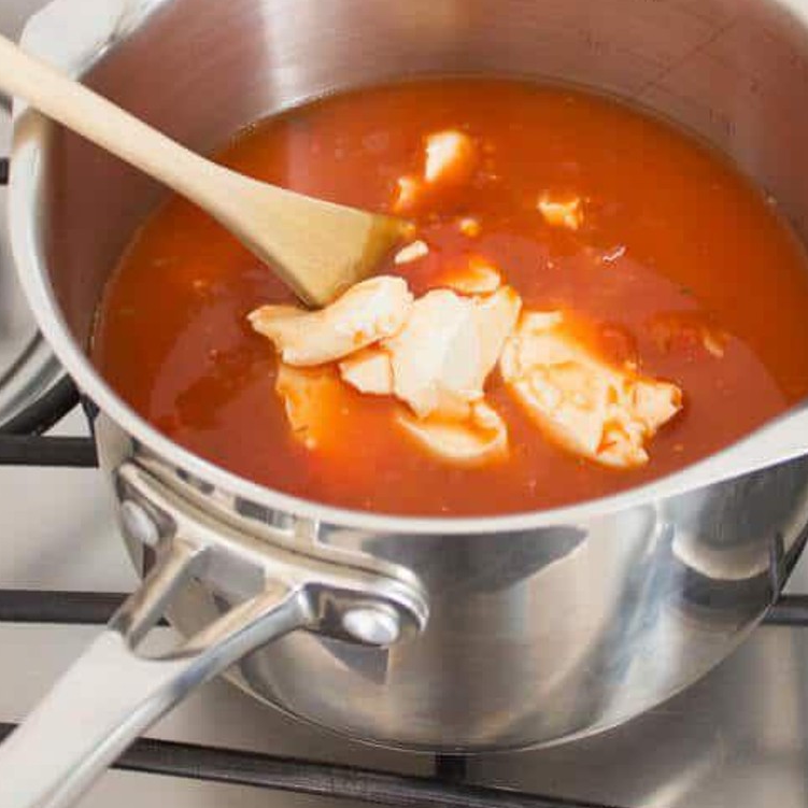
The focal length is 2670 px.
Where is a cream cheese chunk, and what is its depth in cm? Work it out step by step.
Pixel: (584, 393)
Edge pixels: (508, 340), (648, 438)
Span in the image = √((648 − 508)² + (438 − 340)²) = 171 px
Actual span ≈ 3.8 cm
Distance = focal length × actual span / span in the image = 2670 × 3.8 / 171 = 59.3 cm
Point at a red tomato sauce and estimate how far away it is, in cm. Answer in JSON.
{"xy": [614, 271], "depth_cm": 63.4}
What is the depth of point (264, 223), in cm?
59.6
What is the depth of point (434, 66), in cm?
68.2
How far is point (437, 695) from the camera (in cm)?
53.1
